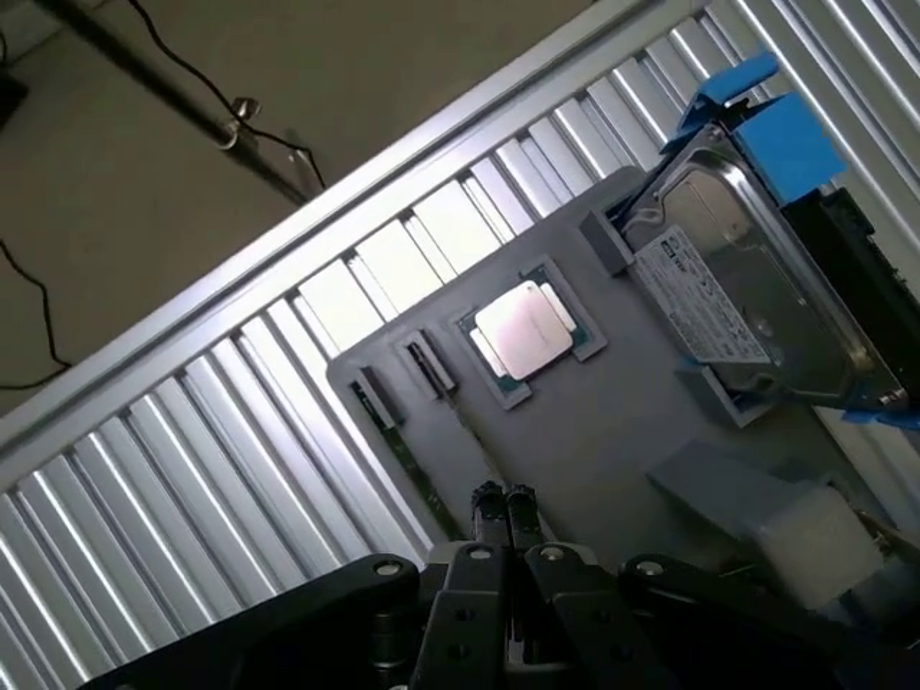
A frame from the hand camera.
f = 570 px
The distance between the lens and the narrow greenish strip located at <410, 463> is 29.8 cm.
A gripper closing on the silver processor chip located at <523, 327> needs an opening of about 5.0 cm.
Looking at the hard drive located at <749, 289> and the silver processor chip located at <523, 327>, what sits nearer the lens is the hard drive.
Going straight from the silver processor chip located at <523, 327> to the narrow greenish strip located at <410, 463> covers 9.3 cm.
